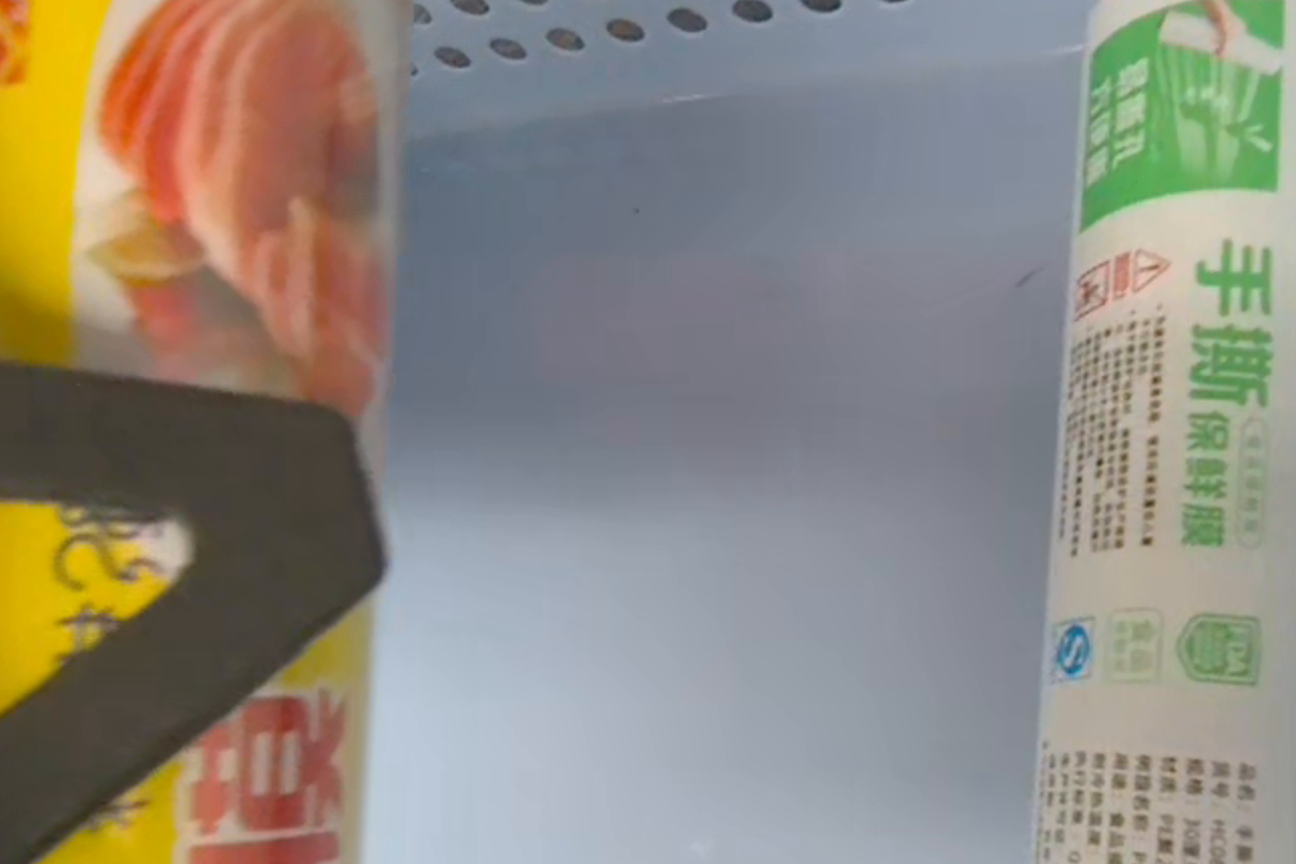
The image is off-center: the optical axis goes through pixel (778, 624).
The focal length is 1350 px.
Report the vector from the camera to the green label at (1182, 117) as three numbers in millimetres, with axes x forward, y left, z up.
(211, -64, 69)
